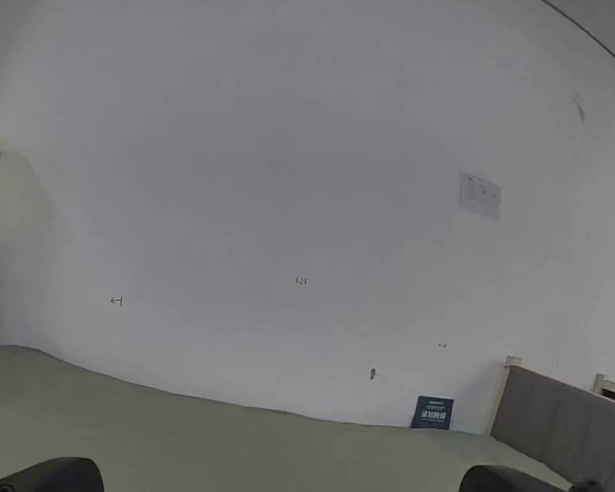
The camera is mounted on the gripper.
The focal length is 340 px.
the spot at (404,74) z-depth (m)	1.38
the spot at (384,109) camera distance (m)	1.34
the spot at (565,152) / the spot at (194,60) distance (m)	1.85
